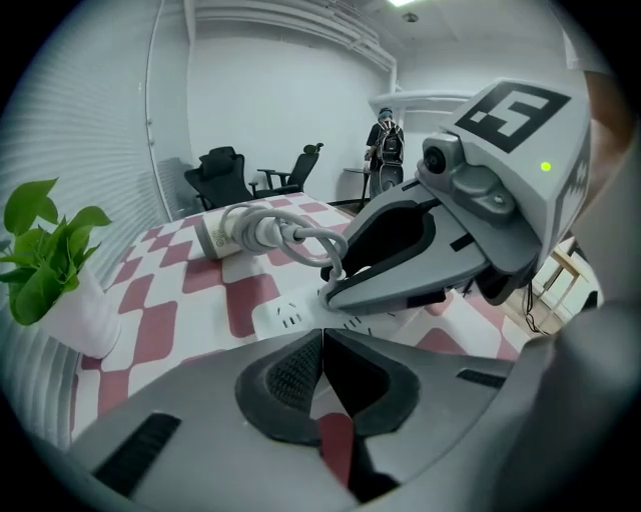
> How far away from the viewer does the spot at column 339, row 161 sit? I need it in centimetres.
234.3 cm.
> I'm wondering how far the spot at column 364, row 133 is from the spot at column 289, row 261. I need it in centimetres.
311.7 cm.
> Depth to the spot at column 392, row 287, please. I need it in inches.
3.0 in.
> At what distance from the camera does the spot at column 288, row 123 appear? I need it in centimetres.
163.1 cm.
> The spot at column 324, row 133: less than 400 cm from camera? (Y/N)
Y.
